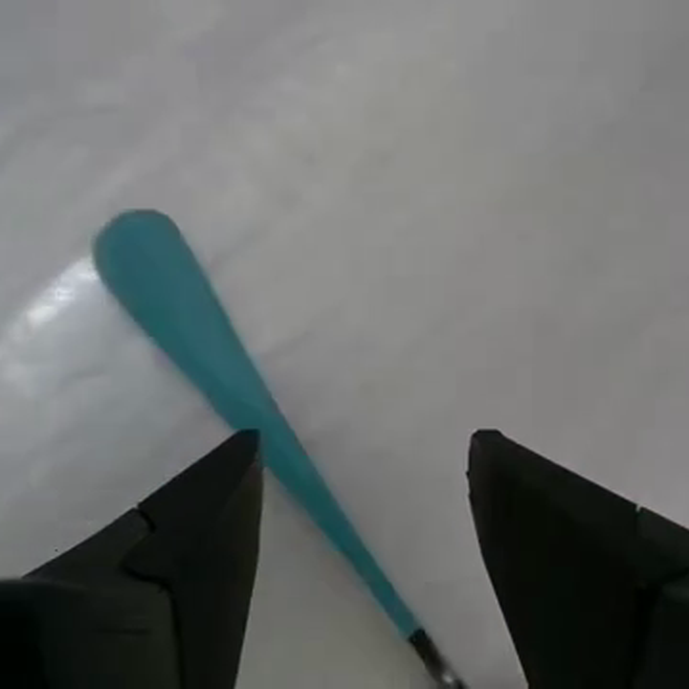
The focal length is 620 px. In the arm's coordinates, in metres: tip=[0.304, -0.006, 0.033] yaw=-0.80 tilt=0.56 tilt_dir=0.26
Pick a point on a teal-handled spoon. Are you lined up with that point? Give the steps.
Teal-handled spoon: at (236, 391)
Where the gripper would land: (309, 453)
Error right in the image ≈ -0.017 m
Error up in the image ≈ 0.014 m
Image right, in the arm's axes = (cos(yaw), sin(yaw)) = (cos(-0.80), sin(-0.80)) = (0.697, -0.717)
Image up, in the arm's axes = (-sin(yaw), cos(yaw)) = (0.717, 0.697)
Move = error right × image right + error up × image up = -0.017 × (0.697, -0.717) + 0.014 × (0.717, 0.697) = (-0.002, 0.022) m
Target = tip + move = (0.304, -0.006) + (-0.002, 0.022) = (0.302, 0.016) m
Length of the move = √((-0.002)² + 0.022²) = 0.022 m
Lined up (within 0.02 m)? 0.022 ≥ 0.02, so no
